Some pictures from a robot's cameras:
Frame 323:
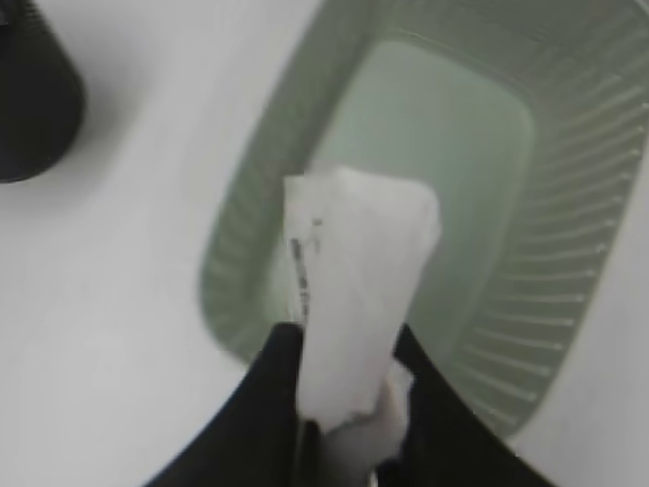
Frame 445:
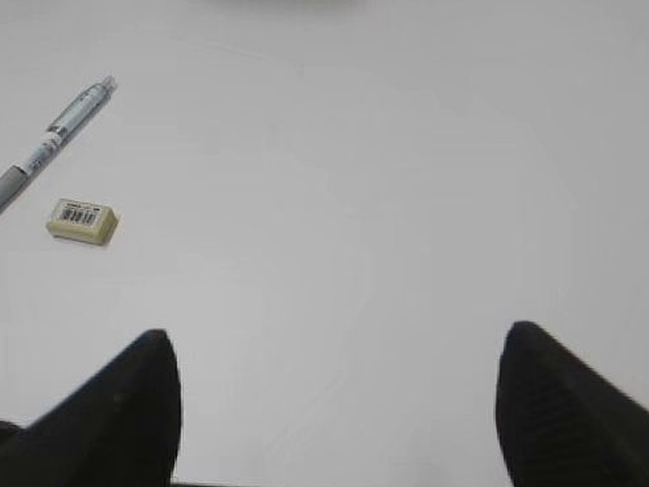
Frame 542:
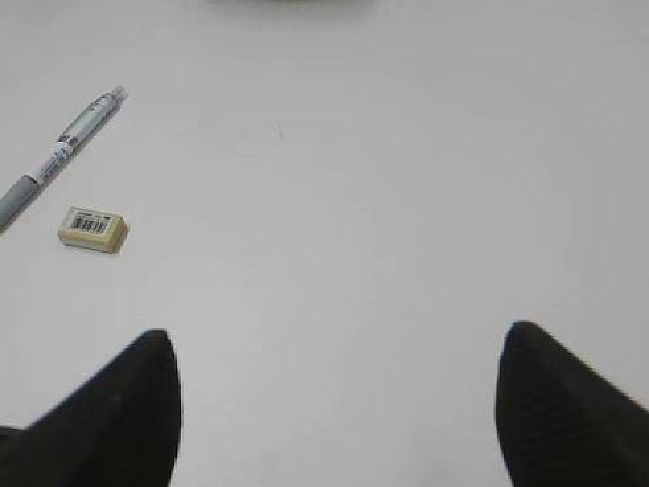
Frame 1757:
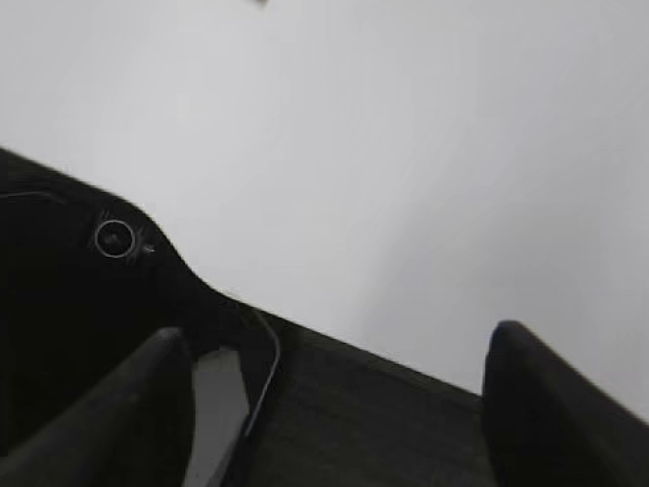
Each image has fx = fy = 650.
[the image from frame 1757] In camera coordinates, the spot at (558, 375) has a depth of 9.6 cm.
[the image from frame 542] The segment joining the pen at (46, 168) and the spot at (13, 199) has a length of 2.8 cm.
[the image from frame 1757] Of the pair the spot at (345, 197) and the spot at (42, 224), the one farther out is the spot at (42, 224).
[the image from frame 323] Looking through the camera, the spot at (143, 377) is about 31.1 cm away.
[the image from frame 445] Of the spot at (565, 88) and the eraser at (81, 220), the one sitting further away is the spot at (565, 88).
